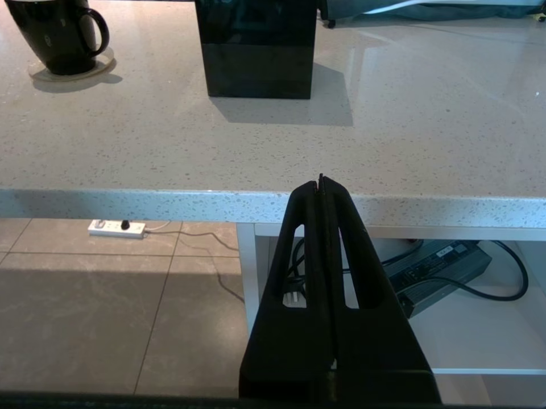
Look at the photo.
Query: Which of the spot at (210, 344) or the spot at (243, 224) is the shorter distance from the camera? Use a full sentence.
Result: Between the spot at (210, 344) and the spot at (243, 224), the lens is nearest to the spot at (243, 224).
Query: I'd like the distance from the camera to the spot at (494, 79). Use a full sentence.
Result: The spot at (494, 79) is at a depth of 19.7 inches.
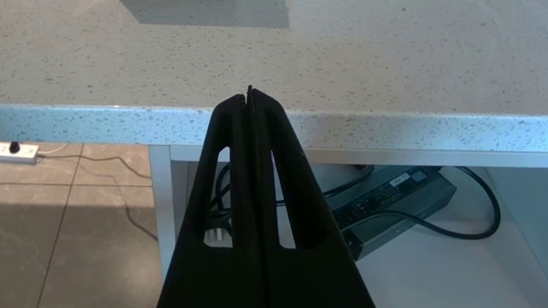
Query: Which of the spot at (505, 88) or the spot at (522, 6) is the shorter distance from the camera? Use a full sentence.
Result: Between the spot at (505, 88) and the spot at (522, 6), the lens is nearest to the spot at (505, 88).
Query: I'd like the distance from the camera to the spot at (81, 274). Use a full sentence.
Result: The spot at (81, 274) is at a depth of 43.5 inches.
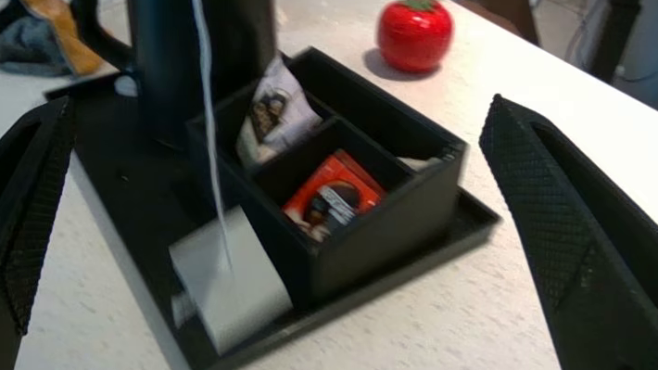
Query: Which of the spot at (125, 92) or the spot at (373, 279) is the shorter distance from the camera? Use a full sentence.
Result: Between the spot at (125, 92) and the spot at (373, 279), the lens is nearest to the spot at (373, 279).
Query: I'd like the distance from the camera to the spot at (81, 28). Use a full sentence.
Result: The spot at (81, 28) is at a depth of 20.8 inches.
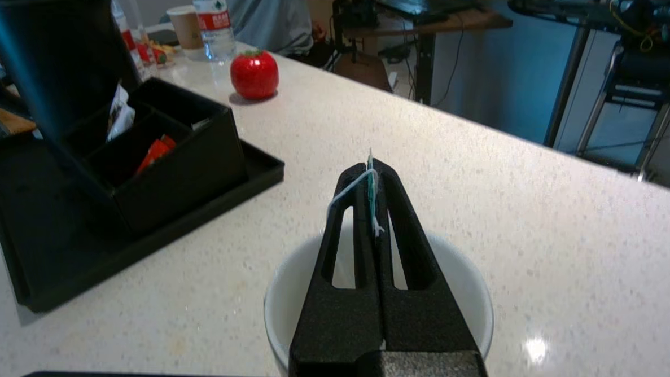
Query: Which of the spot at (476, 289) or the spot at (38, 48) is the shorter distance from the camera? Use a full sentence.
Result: Between the spot at (476, 289) and the spot at (38, 48), the lens is nearest to the spot at (476, 289).
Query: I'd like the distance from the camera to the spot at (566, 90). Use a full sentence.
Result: The spot at (566, 90) is at a depth of 52.7 inches.
